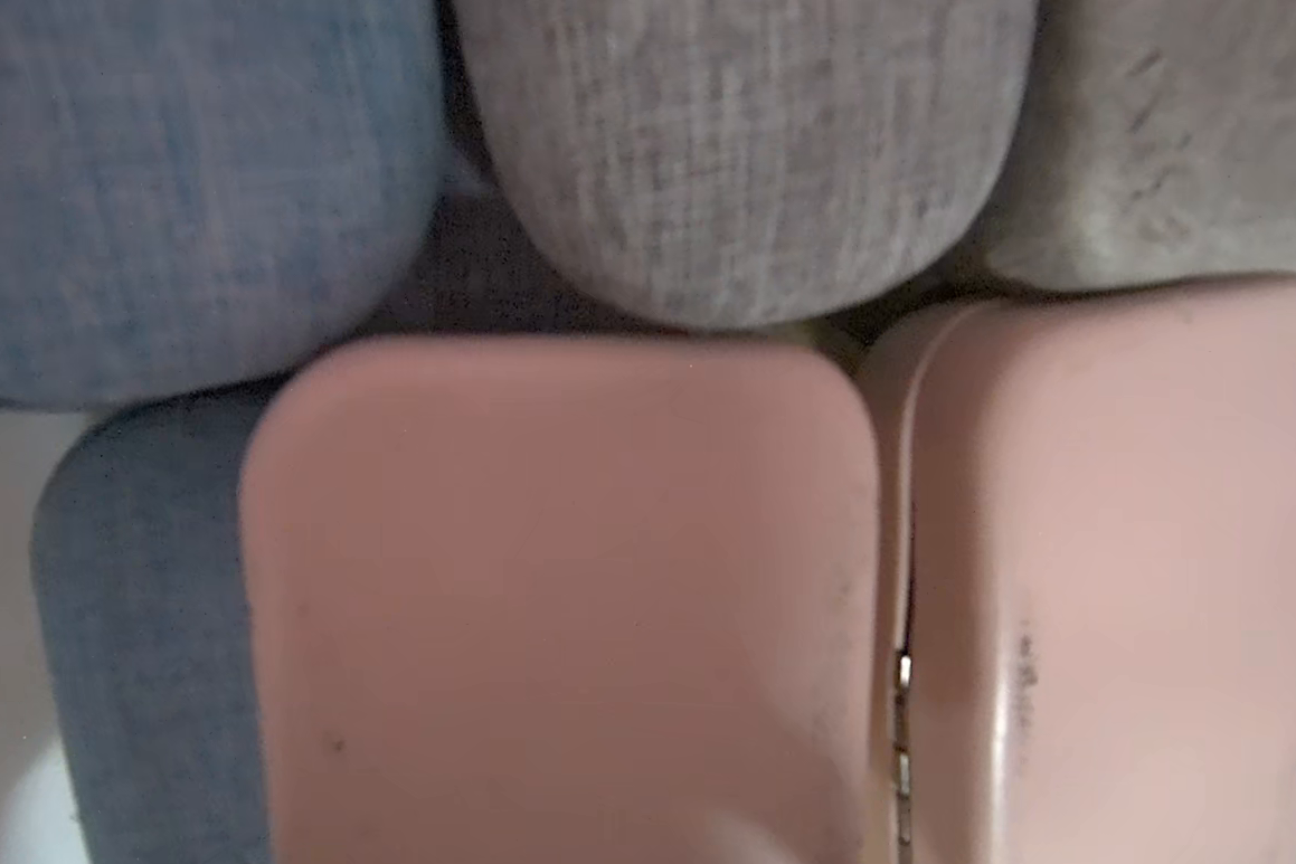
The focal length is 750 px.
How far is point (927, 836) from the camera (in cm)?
11.8
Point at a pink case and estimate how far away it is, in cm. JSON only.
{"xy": [557, 539], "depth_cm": 7.1}
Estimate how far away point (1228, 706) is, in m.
0.12
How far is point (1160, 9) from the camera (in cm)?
8.0
